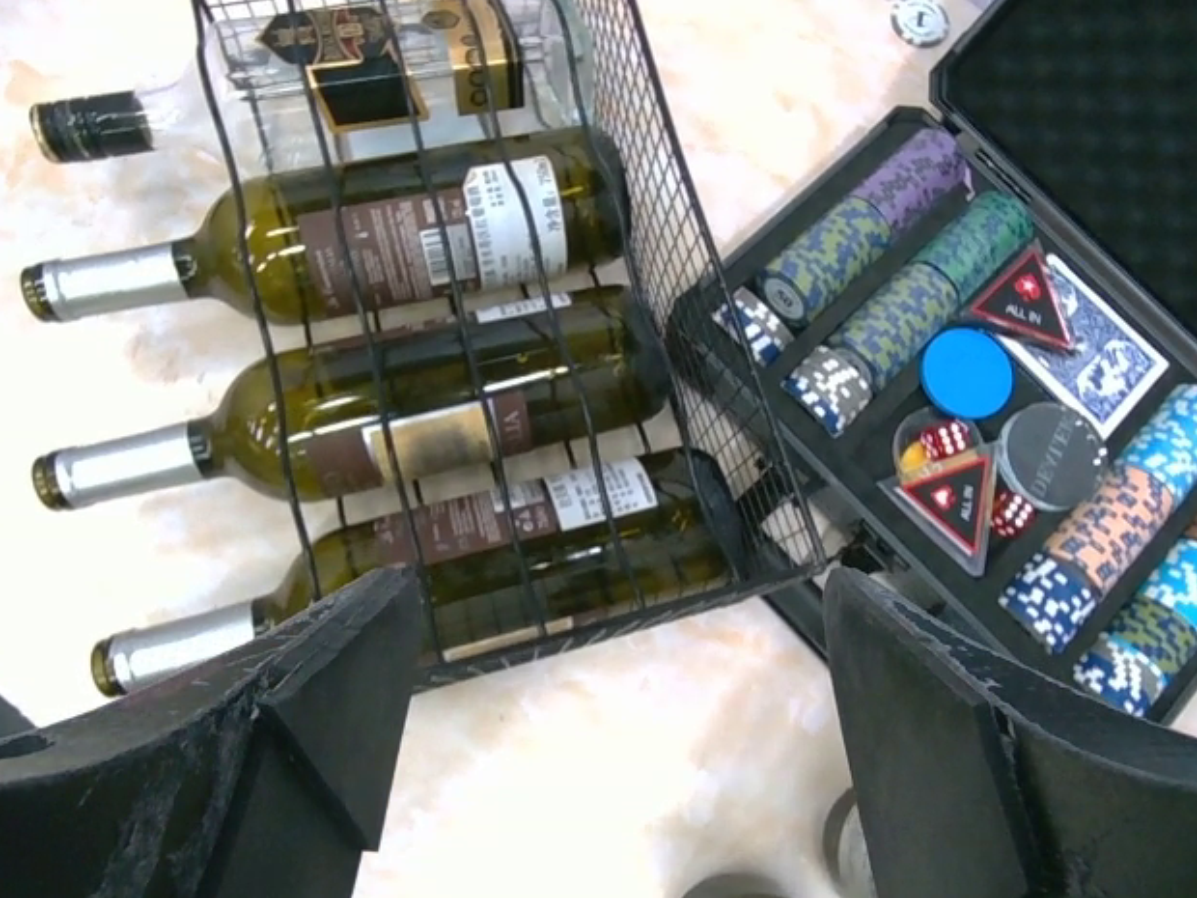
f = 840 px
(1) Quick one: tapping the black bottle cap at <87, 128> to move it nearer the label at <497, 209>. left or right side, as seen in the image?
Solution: left
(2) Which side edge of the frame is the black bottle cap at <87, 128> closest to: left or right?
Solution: left
